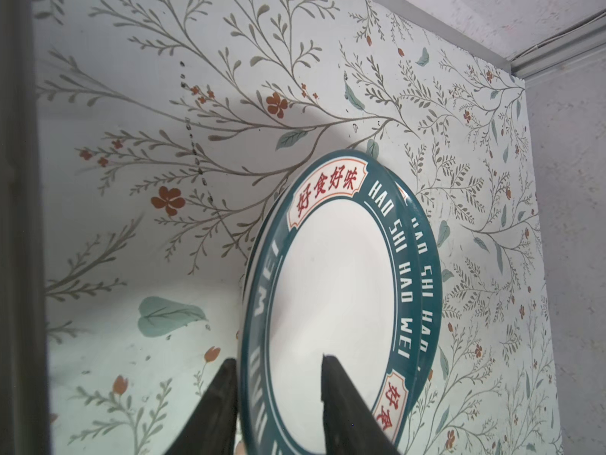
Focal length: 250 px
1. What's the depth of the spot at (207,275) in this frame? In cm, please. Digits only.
13.5
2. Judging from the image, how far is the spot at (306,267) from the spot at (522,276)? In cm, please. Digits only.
37.4
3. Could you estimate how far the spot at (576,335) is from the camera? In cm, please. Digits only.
45.7
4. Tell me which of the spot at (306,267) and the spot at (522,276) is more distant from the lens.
spot at (522,276)
